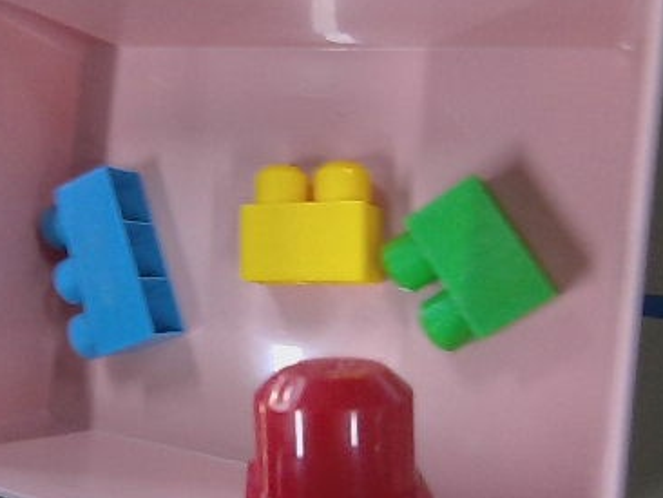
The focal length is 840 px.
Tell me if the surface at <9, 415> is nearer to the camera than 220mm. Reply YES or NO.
NO.
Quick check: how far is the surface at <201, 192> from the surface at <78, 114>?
96mm.
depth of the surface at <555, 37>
384mm.
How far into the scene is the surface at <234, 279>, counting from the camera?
447mm.
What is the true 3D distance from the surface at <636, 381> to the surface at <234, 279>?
202mm.
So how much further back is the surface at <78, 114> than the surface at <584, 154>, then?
97mm.
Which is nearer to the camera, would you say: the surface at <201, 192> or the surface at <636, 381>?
The surface at <636, 381>.
